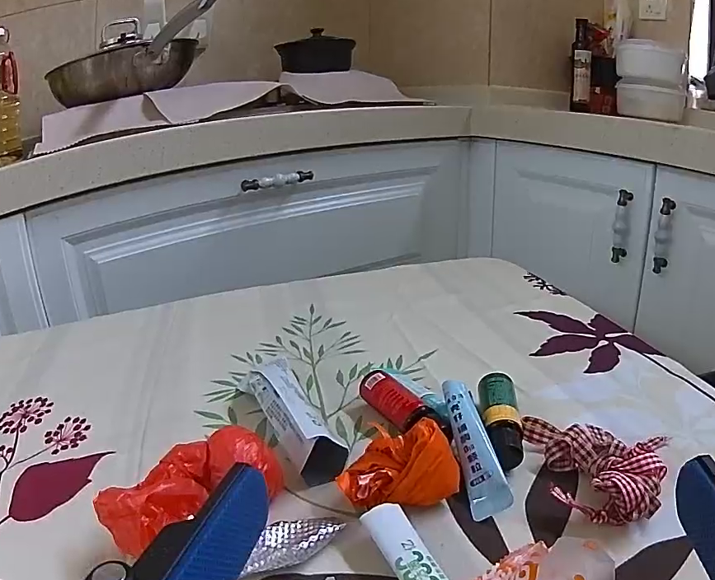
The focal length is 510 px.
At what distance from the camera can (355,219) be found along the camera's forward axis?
873 mm

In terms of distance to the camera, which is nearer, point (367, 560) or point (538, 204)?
point (367, 560)

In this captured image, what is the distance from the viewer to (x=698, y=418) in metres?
0.266

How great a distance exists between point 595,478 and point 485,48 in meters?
1.020

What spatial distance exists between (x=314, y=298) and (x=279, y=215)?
329 millimetres

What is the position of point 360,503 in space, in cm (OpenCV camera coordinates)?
(-0.1, 10.0, 22.3)

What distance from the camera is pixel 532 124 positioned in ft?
2.644

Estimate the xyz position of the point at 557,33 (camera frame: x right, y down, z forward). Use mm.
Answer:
(454, -647, 1063)

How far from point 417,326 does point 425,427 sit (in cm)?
19.7

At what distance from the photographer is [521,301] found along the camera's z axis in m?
0.463

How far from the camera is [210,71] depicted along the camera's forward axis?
3.822 ft

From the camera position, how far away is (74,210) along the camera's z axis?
2.050ft

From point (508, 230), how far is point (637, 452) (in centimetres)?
76.2

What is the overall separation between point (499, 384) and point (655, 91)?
1019 mm

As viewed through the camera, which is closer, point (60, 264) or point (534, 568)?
point (534, 568)

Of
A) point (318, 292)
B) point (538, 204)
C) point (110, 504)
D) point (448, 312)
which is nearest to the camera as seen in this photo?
point (110, 504)

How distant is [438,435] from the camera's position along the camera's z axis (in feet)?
0.766

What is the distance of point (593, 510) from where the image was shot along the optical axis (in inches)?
8.03

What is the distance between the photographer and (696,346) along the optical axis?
637 mm

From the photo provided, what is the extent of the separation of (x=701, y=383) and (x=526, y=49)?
0.976m

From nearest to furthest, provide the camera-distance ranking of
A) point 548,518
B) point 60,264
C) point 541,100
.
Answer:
1. point 548,518
2. point 60,264
3. point 541,100

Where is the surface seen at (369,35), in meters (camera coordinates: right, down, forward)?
(0.003, -0.738, 1.347)

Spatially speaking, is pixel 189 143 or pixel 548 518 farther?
pixel 189 143
